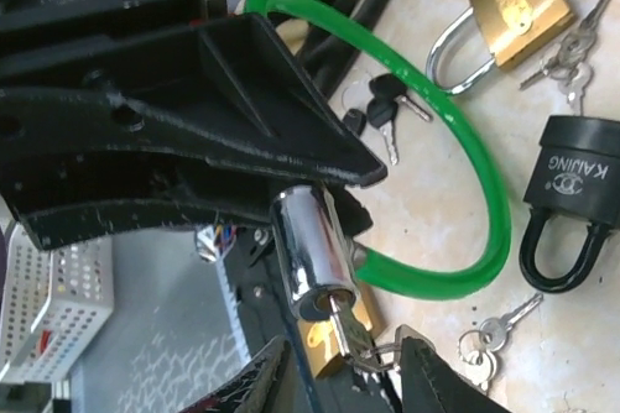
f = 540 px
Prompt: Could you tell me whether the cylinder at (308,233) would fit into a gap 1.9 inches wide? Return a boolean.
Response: True

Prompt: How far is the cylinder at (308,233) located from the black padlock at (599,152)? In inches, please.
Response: 6.4 inches.

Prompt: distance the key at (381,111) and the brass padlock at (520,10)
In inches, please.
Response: 4.9 inches.

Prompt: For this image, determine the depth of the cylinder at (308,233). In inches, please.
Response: 6.4 inches.

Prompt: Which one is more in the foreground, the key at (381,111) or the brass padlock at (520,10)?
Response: The brass padlock.

